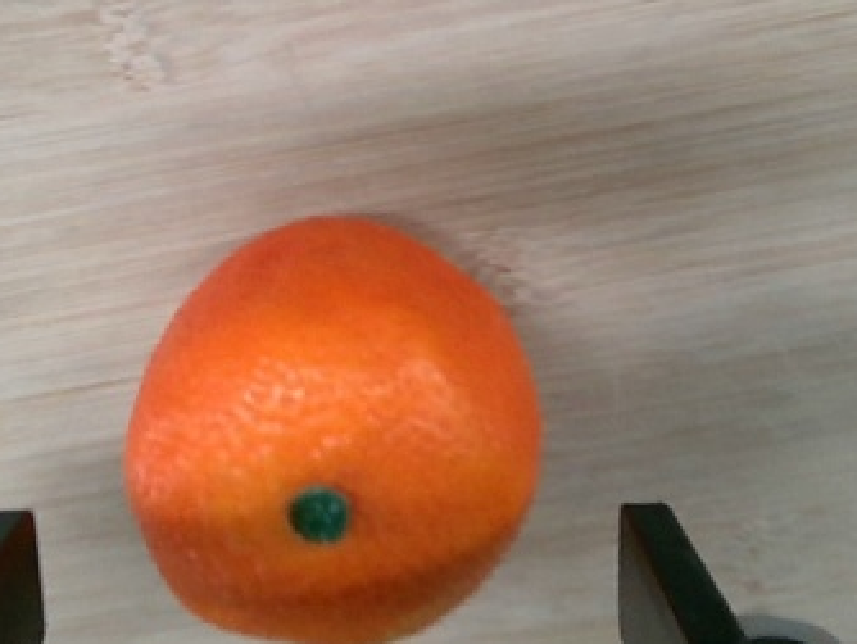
- gripper line to the wooden cutting board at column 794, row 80, vertical (wrist cam): Up by 0.081 metres
- gripper line to the orange, vertical (wrist cam): Up by 0.027 metres
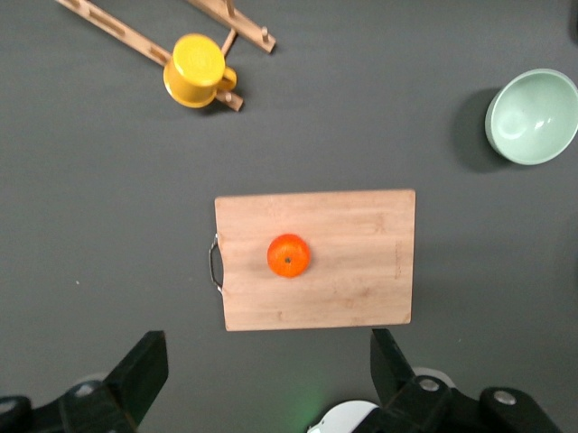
- gripper line to the wooden cutting board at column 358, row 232, vertical (wrist cam): Up by 0.005 metres
